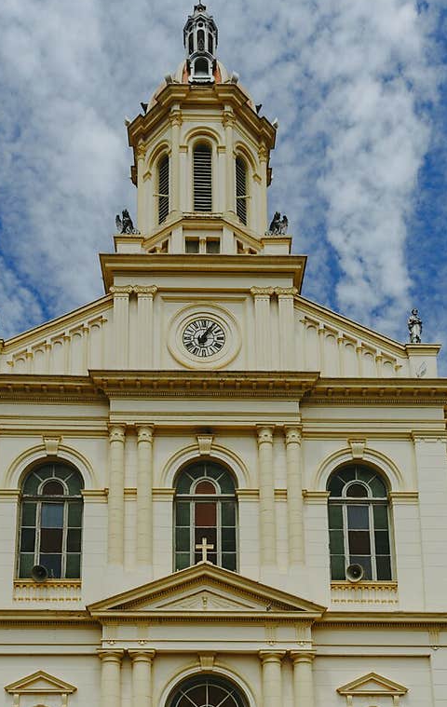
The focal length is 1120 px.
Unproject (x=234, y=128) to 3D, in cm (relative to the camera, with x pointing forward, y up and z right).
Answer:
(3021, 605, 28)

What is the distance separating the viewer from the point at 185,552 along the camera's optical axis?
24.6 metres

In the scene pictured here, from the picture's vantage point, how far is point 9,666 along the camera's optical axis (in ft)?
76.8

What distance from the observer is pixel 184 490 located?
25157 mm

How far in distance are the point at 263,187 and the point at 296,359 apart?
6497mm

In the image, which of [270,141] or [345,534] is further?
[270,141]

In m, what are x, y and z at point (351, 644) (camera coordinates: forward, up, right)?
(23.87, -6.19, 2.72)

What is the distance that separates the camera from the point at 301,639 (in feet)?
76.7

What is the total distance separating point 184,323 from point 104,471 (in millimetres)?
4074

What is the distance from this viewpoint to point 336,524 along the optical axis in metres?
25.1

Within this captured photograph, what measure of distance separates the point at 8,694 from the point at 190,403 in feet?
24.2

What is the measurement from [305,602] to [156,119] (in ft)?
46.7

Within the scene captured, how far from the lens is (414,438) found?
25.7 metres

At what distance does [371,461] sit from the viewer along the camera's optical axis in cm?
2558

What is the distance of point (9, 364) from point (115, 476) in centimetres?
380

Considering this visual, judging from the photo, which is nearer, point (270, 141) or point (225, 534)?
point (225, 534)

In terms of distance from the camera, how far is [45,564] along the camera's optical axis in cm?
2446

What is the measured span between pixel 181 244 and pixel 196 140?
11.1ft

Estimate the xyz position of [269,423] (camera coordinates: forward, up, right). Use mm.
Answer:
(25301, -1576, 1037)

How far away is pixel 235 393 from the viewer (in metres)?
25.5
